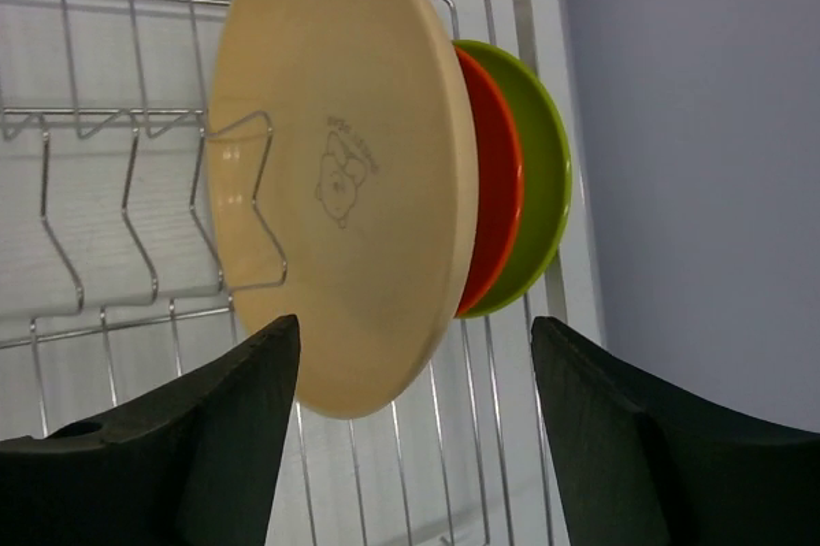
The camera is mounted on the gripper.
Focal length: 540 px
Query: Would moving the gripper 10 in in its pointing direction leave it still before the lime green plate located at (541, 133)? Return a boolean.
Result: false
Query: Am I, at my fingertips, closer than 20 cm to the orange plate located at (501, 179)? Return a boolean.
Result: true
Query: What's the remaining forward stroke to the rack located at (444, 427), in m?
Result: 0.075
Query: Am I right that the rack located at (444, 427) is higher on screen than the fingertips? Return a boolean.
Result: false
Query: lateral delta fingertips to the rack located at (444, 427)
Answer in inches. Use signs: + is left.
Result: -0.7
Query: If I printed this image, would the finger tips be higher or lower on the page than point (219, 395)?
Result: higher
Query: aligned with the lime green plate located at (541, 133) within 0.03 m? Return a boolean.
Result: false
